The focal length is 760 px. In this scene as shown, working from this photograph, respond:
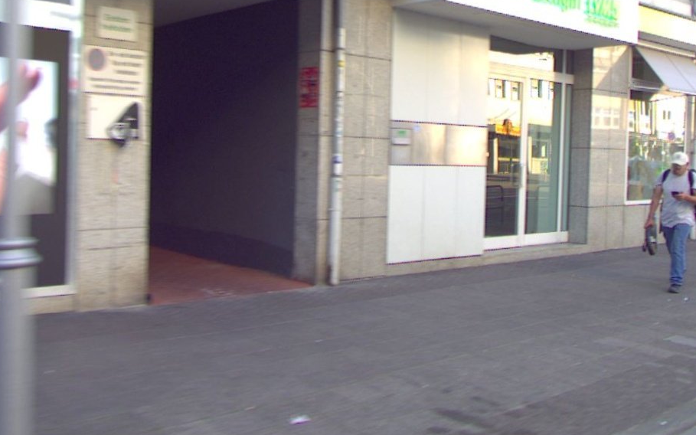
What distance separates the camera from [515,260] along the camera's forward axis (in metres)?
10.2

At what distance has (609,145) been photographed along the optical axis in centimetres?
1196

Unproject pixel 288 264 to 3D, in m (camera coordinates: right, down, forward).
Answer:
(-0.67, 0.50, 8.46)

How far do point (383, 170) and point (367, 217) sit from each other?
56 centimetres

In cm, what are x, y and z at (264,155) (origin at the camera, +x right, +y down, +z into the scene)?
(-97, -69, 870)

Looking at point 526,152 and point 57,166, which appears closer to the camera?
point 57,166

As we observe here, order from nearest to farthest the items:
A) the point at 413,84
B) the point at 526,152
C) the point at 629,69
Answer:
the point at 413,84 < the point at 526,152 < the point at 629,69

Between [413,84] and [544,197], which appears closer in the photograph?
[413,84]

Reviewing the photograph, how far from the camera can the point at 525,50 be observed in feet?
41.3

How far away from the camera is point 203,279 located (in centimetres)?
795

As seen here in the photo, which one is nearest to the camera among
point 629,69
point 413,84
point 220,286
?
point 220,286

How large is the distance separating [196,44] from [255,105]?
60.5 inches

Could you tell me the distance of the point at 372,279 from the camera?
8400 millimetres

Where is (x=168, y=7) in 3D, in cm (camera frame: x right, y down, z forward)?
(-222, -250, 916)

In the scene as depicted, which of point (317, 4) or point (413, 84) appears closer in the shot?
point (317, 4)

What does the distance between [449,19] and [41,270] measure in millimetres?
5639

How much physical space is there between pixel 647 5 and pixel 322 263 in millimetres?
6956

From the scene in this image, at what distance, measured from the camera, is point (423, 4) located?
28.5 feet

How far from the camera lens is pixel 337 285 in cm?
806

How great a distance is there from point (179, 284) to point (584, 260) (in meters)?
5.77

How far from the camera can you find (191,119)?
386 inches

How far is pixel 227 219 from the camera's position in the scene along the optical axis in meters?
9.27

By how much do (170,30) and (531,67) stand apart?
5155 mm
